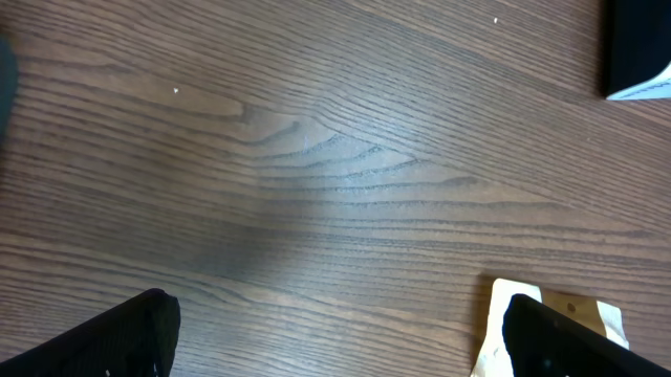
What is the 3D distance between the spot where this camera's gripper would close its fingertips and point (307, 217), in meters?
0.157

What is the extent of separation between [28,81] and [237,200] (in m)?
0.145

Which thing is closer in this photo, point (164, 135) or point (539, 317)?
point (539, 317)

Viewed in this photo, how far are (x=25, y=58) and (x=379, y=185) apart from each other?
0.792ft

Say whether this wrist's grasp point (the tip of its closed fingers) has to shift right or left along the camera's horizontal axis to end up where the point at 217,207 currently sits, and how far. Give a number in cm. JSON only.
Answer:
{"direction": "left", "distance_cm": 8.3}

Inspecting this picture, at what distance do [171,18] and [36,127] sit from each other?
4.30 inches

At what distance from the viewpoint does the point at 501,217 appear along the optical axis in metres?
0.280

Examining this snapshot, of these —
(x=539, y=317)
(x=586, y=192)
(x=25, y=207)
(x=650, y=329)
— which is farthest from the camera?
(x=650, y=329)

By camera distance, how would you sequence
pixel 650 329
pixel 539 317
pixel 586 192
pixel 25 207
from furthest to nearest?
pixel 650 329
pixel 586 192
pixel 25 207
pixel 539 317

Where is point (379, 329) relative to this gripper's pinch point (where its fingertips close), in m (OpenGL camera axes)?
(0.034, -0.078, -0.176)

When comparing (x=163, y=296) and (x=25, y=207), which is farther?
(x=25, y=207)

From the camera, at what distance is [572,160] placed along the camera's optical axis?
28.7cm

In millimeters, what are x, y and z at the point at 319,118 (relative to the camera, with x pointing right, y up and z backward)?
(-13, 51, -244)

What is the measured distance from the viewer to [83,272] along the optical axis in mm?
226

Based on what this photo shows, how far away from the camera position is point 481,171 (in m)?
0.273

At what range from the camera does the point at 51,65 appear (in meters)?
0.210

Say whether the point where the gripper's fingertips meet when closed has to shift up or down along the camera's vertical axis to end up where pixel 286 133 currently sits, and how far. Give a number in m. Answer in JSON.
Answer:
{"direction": "up", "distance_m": 0.074}

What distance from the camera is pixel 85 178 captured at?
0.220 m

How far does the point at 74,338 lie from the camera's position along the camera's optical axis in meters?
0.065

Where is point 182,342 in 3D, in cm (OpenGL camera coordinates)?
(-11.1, -11.0, -24.3)

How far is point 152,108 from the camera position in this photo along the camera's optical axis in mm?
223

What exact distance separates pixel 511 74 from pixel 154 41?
0.262 metres

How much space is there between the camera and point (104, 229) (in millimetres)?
225

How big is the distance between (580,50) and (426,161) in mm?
162

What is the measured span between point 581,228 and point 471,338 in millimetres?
137

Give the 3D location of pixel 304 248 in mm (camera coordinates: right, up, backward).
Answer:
(-24, -44, -253)

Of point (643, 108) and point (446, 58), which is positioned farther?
point (643, 108)
